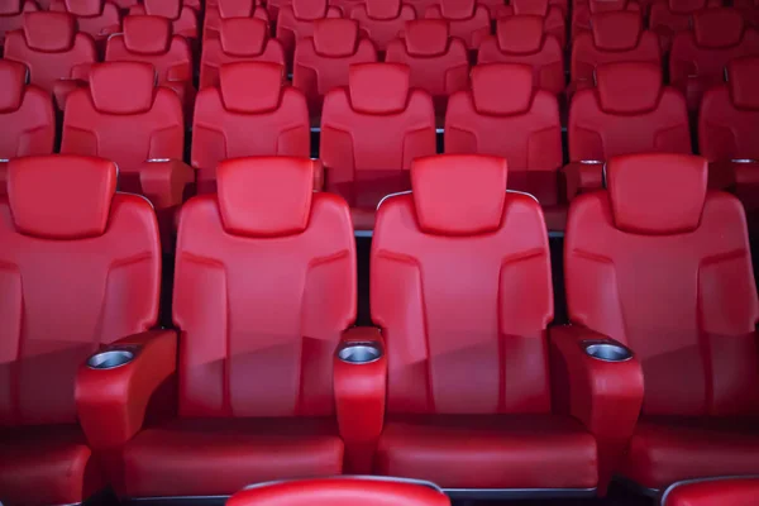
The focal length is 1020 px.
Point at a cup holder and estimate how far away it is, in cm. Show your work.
Position in the image: (607, 351)
Edge pixels: (583, 347), (631, 356)
Apparent span = √((631 - 583)² + (356 - 347)²) = 49 px
Physical span ≈ 11.0 cm
Depth = focal length · physical span / apparent span = 1020 · 11.0 / 49 = 229.0 cm
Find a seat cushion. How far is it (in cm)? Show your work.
Position in the image: (228, 456)
Edge pixels: (124, 466), (342, 443)
Apparent span = √((342 - 124)² + (466 - 443)²) = 219 px
Physical span ≈ 47.1 cm
Depth = focal length · physical span / apparent span = 1020 · 47.1 / 219 = 219.4 cm
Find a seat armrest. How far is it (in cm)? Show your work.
Position in the image: (597, 390)
Edge pixels: (576, 325), (605, 491)
Apparent span = √((605 - 576)² + (491 - 325)²) = 169 px
Physical span ≈ 36.9 cm
Depth = focal length · physical span / apparent span = 1020 · 36.9 / 169 = 222.7 cm
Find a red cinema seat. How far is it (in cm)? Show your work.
Position in the image: (265, 349)
Edge pixels: (201, 493), (300, 160)
Apparent span = √((300 - 201)² + (493 - 160)²) = 347 px
Physical span ≈ 85.3 cm
Depth = focal length · physical span / apparent span = 1020 · 85.3 / 347 = 250.7 cm
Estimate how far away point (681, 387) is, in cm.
252.5
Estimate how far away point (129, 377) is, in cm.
218.1
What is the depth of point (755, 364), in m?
2.523
